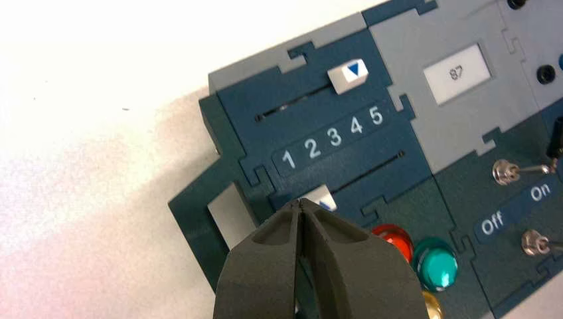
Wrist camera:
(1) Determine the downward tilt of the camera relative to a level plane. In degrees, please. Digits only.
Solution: 77
